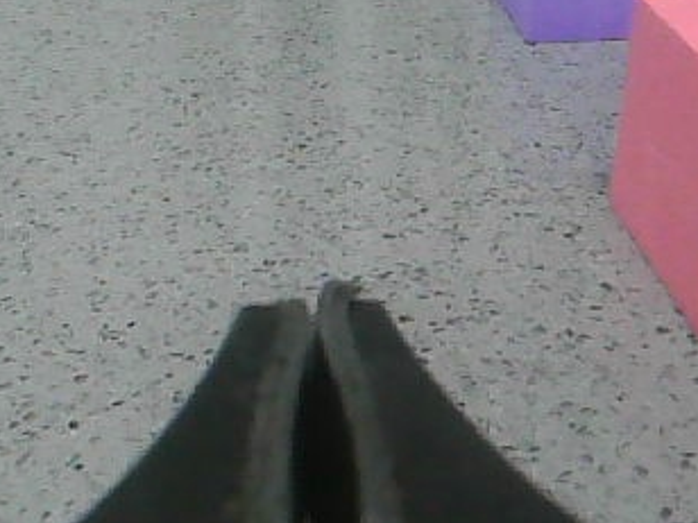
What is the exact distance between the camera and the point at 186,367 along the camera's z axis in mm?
238

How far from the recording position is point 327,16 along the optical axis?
40.9 cm

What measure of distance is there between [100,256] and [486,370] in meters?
0.10

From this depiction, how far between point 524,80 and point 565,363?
0.473 feet

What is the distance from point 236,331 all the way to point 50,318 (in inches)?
6.03

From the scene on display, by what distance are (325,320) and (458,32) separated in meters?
0.30

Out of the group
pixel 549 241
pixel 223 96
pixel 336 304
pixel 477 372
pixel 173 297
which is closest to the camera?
pixel 336 304

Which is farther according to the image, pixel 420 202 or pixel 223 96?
pixel 223 96

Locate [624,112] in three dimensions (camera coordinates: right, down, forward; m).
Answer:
(0.069, -0.038, 0.280)

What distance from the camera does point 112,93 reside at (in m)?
0.35

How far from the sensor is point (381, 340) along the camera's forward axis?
10.7 cm

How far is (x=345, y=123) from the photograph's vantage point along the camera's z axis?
1.093 feet

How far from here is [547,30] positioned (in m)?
0.38

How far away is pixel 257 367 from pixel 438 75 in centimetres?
27.5

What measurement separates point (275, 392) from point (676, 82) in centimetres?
17.8

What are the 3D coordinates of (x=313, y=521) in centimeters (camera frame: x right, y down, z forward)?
(-0.3, 2.3, 10.5)

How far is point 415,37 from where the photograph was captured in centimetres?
39.1

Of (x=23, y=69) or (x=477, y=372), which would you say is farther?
(x=23, y=69)

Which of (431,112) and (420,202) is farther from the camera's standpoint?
(431,112)

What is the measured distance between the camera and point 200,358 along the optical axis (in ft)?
0.79

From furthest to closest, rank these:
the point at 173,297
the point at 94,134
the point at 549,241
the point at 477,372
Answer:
1. the point at 94,134
2. the point at 549,241
3. the point at 173,297
4. the point at 477,372

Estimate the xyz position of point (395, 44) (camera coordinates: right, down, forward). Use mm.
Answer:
(17, -76, 385)

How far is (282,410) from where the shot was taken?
9.2 centimetres
